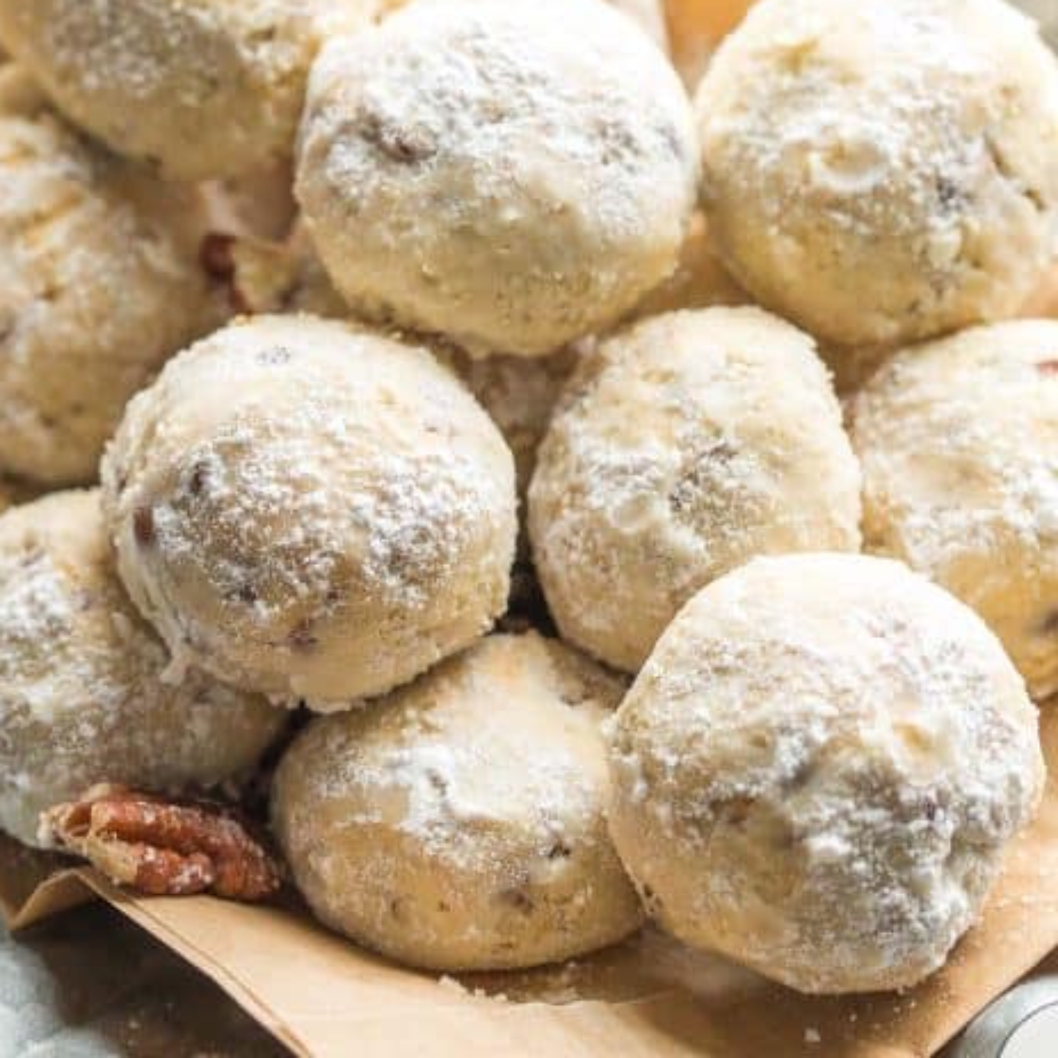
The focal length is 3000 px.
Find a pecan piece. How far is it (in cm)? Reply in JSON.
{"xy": [163, 844], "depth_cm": 25.9}
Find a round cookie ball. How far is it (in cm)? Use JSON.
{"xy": [821, 773], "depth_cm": 23.6}
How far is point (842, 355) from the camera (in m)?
0.278
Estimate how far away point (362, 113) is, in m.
0.266
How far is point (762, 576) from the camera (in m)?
0.247
